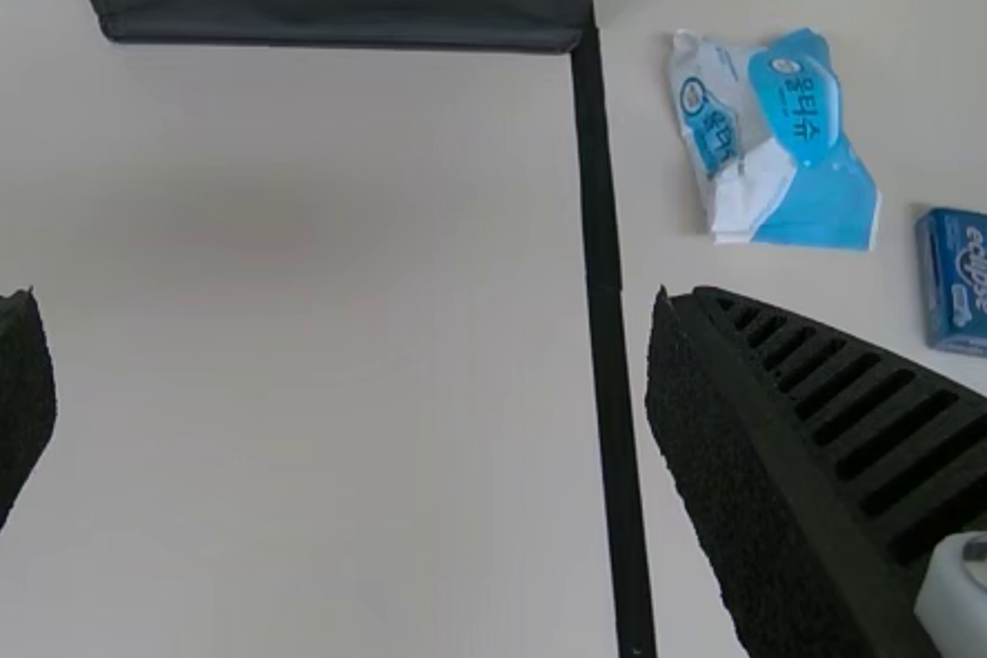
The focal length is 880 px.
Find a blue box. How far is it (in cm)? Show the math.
Position in the image: (968, 270)
Edge pixels: (961, 211), (976, 355)
Apparent span = √((976 - 961)² + (355 - 211)²) = 145 px
Physical span ≈ 8.0 cm
Depth = focal length × physical span / apparent span = 880 × 8.0 / 145 = 48.6 cm
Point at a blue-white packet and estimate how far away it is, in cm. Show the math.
Position in the image: (779, 172)
Edge pixels: (693, 163), (840, 120)
Apparent span = √((840 - 693)² + (163 - 120)²) = 153 px
Physical span ≈ 7.8 cm
Depth = focal length × physical span / apparent span = 880 × 7.8 / 153 = 44.9 cm
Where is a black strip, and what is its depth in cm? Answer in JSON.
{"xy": [592, 121], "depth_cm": 52.0}
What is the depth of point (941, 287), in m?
0.46
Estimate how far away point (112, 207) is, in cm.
49.2
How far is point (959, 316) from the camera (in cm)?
44.8
